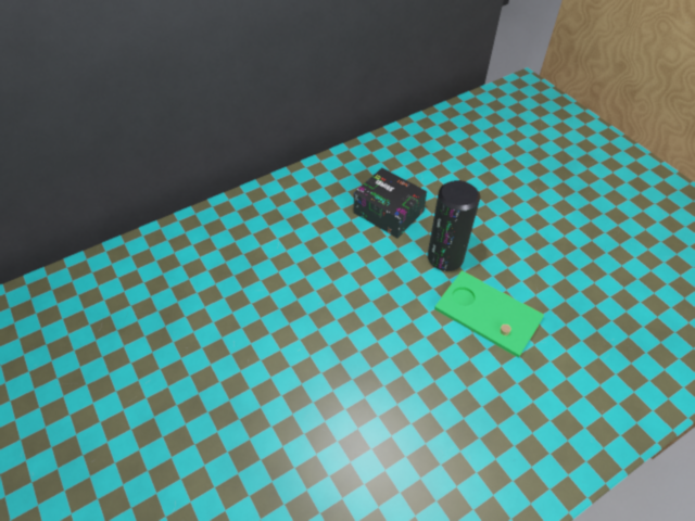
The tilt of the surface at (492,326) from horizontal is 0°.
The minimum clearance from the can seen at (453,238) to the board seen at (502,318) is 0.3 in.
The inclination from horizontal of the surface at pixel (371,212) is 90°.
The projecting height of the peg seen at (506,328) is 0.3 in.
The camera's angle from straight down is 38°.
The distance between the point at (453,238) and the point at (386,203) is 5.0 in.
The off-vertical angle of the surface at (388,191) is 90°.
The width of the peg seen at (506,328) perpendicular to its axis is 0.5 in.
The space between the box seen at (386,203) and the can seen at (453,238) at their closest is 1.9 in.
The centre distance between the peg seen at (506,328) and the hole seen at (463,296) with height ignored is 2.8 in.
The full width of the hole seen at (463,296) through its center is 1.2 in.
